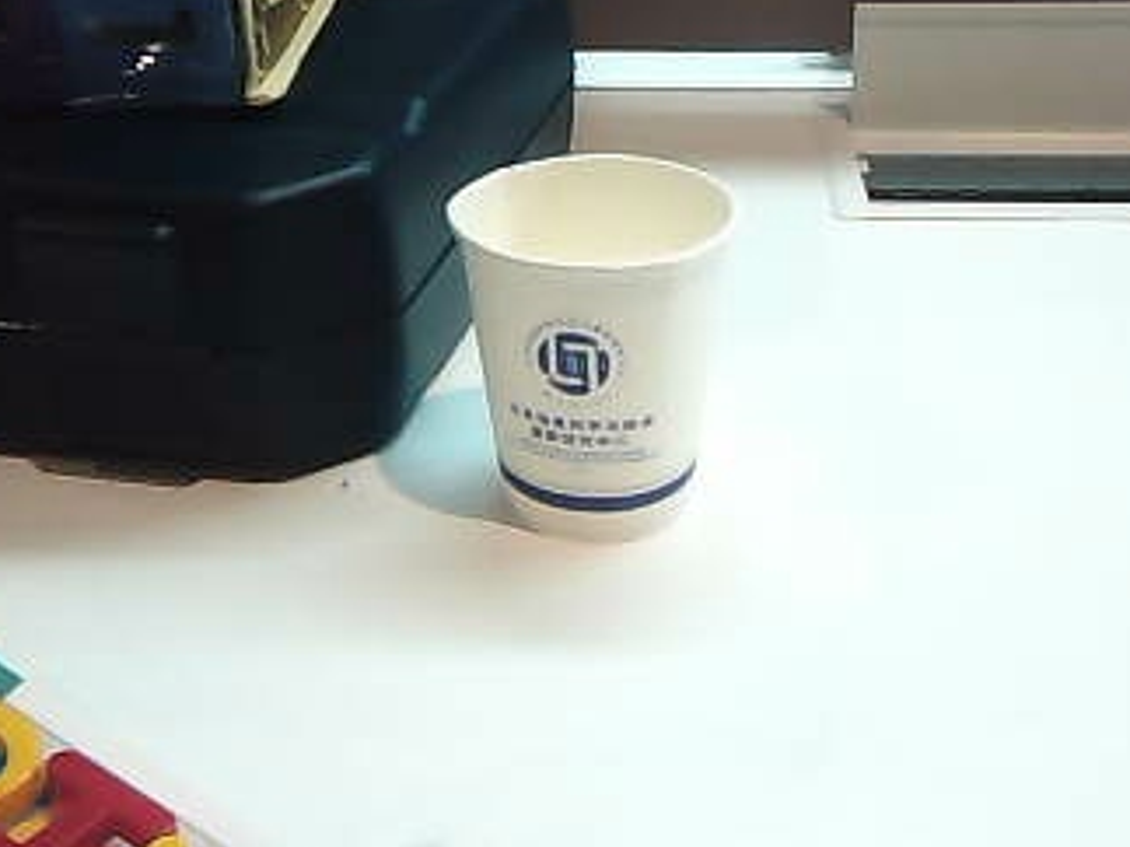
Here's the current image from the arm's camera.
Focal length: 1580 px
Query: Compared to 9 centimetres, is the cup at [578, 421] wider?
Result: no
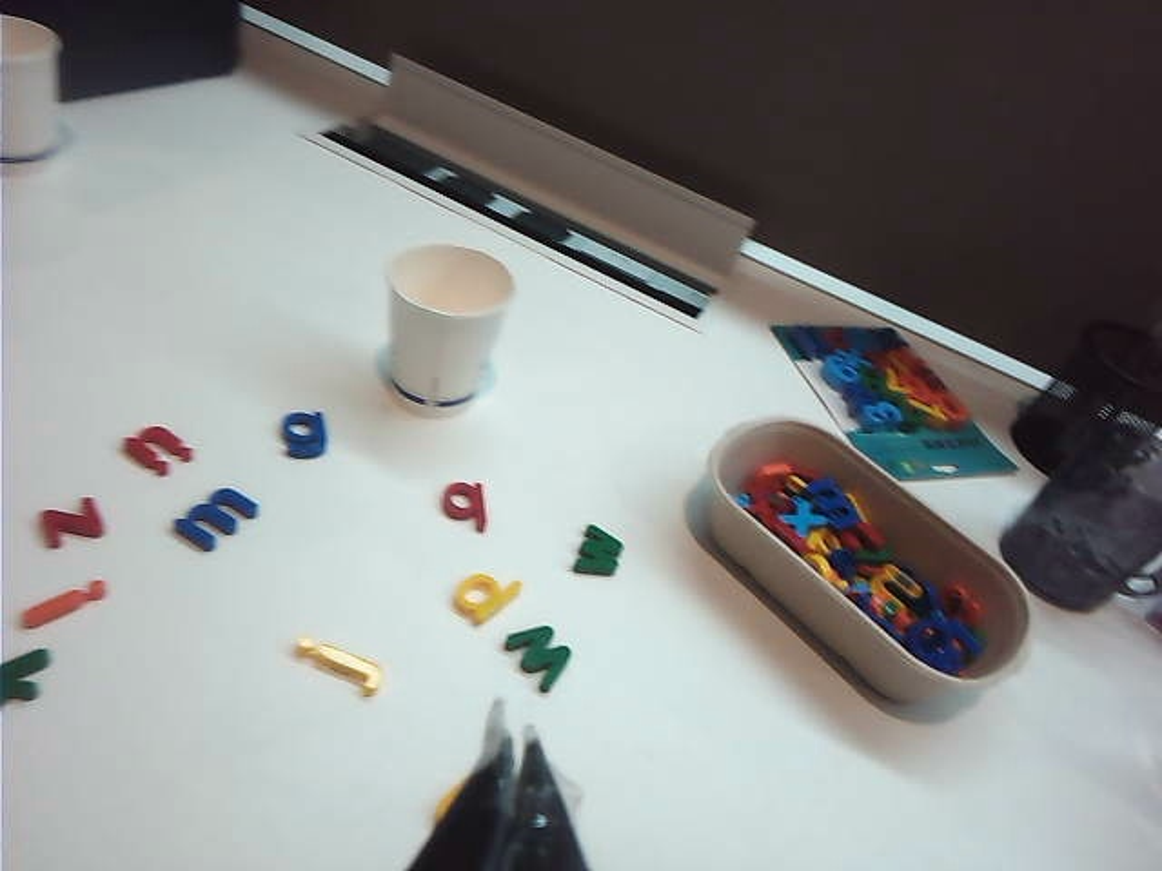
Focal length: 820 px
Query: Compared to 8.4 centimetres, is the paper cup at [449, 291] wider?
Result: no
